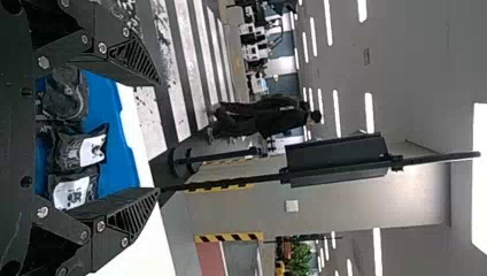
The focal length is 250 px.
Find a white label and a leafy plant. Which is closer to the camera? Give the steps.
White label: pixel (70, 191), depth ≈ 42.2 cm
Leafy plant: pixel (301, 255), depth ≈ 1072.0 cm
Compare the depths: 42.2 < 1072.0
Closer: white label
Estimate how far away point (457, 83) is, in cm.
215.9
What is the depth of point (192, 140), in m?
3.292
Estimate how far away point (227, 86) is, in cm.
609.5
